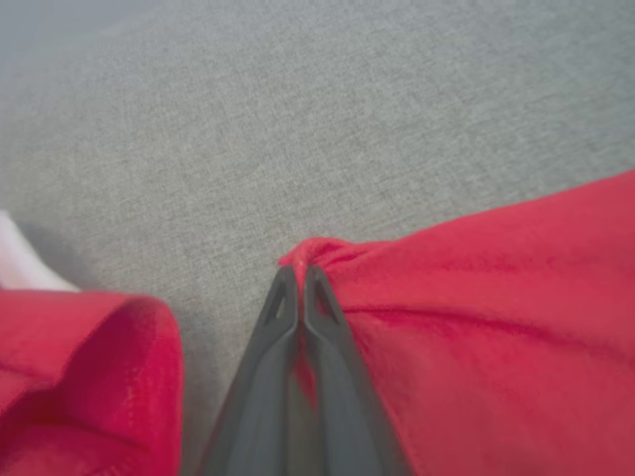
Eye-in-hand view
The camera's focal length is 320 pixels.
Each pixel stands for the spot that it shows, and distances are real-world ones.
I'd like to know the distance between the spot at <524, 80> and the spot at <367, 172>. 7.4 cm
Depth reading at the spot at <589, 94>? 12.3 cm
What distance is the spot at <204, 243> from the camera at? 11.3 cm
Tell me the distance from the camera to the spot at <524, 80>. 12.8 cm
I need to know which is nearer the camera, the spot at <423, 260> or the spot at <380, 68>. The spot at <423, 260>
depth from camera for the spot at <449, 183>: 11.3 cm
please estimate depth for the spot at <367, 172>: 11.8 cm
